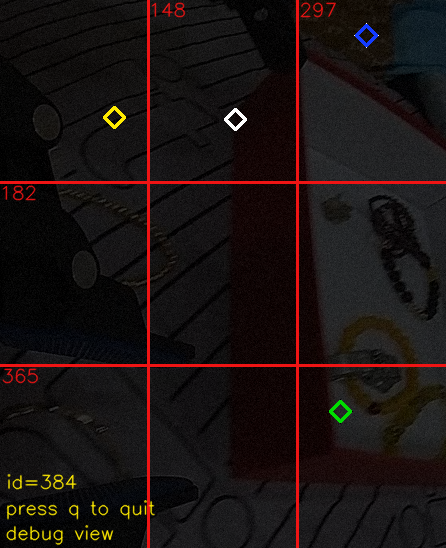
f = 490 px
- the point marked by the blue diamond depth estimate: 478 millimeters
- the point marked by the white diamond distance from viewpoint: 304 millimeters
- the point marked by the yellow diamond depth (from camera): 258 millimeters
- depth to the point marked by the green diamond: 240 millimeters
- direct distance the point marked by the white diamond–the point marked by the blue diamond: 277 millimeters
